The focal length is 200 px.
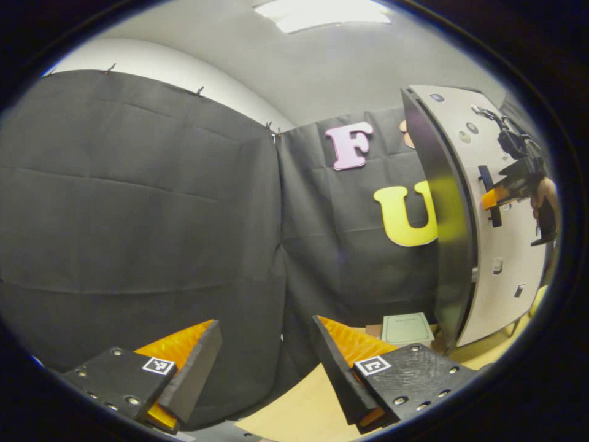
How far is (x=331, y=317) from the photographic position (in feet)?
0.782

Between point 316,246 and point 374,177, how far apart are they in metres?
0.135

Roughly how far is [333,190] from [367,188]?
0.158 feet

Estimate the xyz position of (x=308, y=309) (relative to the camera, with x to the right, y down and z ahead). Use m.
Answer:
(0.023, 0.139, 0.247)

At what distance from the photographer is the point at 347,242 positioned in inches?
9.77

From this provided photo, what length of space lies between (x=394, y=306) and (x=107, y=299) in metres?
0.324

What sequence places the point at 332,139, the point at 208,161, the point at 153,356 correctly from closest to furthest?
the point at 153,356 → the point at 208,161 → the point at 332,139

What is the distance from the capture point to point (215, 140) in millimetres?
232

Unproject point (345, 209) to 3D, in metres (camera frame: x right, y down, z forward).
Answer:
(0.070, -0.017, 0.258)

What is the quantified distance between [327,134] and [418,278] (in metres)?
0.275

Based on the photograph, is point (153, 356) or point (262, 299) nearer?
point (153, 356)

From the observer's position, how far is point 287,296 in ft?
0.848

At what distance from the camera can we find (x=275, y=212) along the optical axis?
0.922 ft

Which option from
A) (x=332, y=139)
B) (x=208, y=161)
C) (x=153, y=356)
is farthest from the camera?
(x=332, y=139)

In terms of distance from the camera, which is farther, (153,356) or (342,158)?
(342,158)

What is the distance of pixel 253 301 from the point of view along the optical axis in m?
0.229

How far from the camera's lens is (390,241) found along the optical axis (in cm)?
22.5

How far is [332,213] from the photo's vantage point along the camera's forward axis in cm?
26.5

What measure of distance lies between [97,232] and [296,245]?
0.797 ft

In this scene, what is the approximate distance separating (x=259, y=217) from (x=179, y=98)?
0.233 metres

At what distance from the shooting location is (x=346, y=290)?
0.776 feet

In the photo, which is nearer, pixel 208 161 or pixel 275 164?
pixel 208 161

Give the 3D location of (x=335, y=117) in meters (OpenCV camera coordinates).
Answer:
(0.079, -0.203, 0.294)
